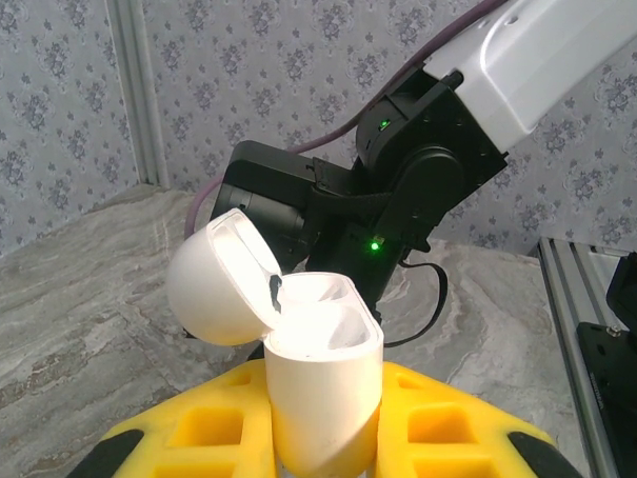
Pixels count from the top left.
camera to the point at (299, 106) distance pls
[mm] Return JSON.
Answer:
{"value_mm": 704}
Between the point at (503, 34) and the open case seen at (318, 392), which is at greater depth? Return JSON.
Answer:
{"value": "point at (503, 34)"}
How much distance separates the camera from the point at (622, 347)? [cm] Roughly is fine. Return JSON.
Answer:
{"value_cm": 42}
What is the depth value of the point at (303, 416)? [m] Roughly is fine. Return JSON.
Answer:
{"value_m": 0.07}
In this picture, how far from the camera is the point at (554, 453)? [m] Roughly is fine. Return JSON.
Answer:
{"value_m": 0.06}
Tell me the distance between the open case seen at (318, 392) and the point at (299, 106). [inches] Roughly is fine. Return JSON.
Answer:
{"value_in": 27}
